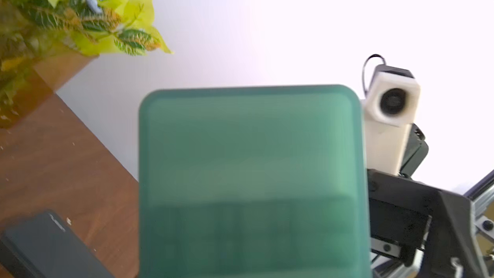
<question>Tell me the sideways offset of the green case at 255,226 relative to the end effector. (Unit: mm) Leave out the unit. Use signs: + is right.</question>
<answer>-3</answer>
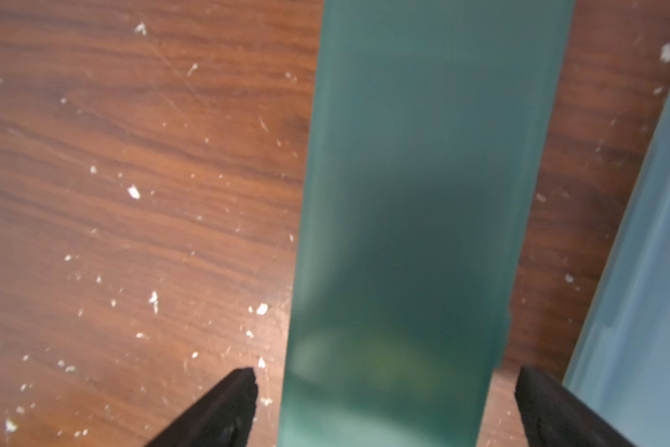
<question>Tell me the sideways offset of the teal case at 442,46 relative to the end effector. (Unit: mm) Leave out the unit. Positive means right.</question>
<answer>21</answer>
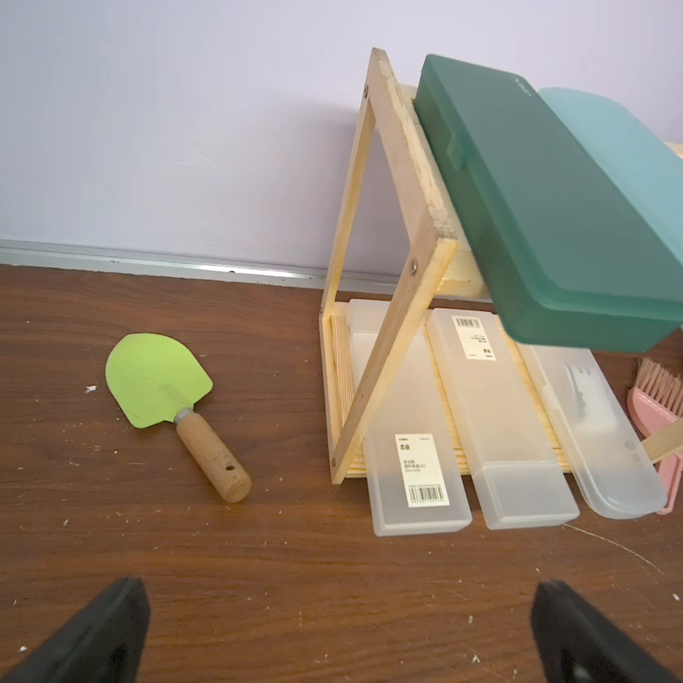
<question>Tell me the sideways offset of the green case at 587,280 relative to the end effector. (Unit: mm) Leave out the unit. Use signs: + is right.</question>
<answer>83</answer>
